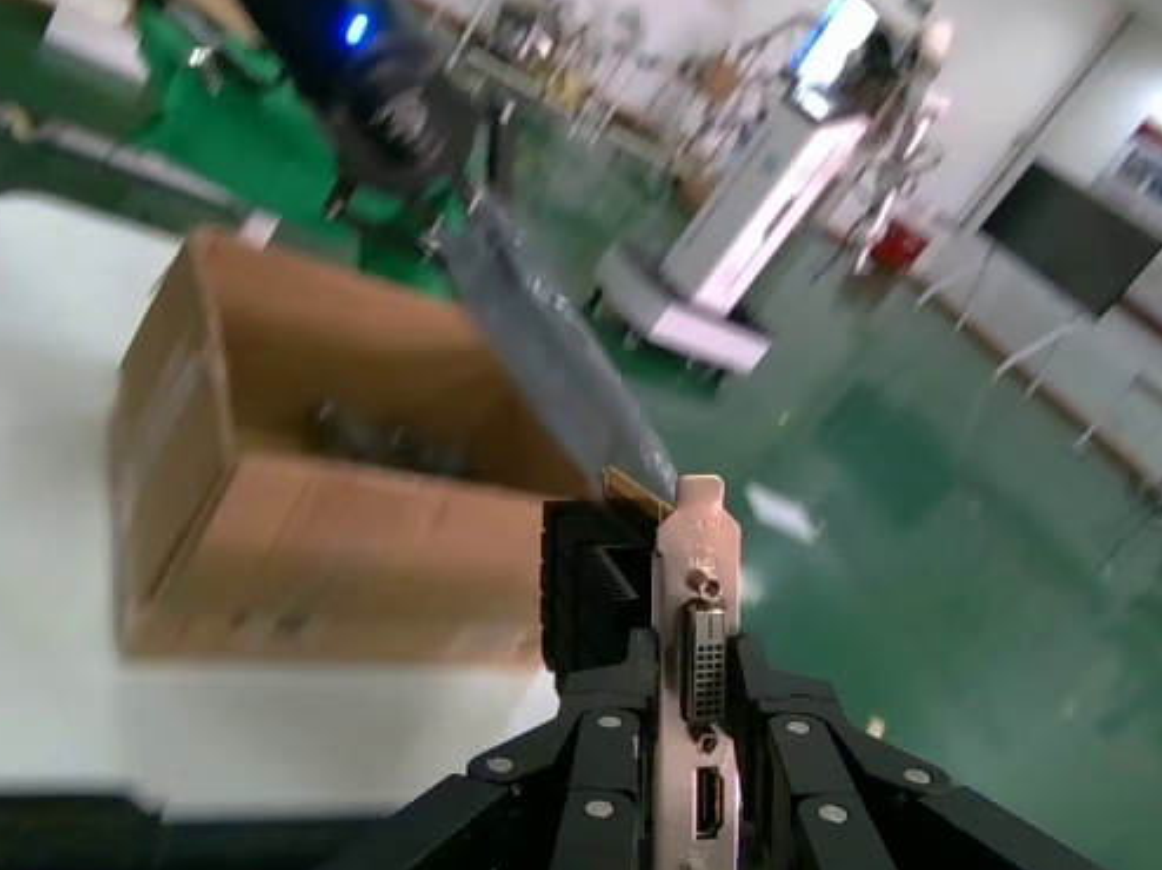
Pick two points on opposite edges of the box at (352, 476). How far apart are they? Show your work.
Actual size ≈ 28.9 cm
Edges: (346, 659), (359, 276)
Apparent size = √((359 - 346)² + (659 - 276)²) = 383 px
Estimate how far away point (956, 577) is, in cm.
352.3
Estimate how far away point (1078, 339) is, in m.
7.17
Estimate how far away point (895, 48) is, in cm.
344.3
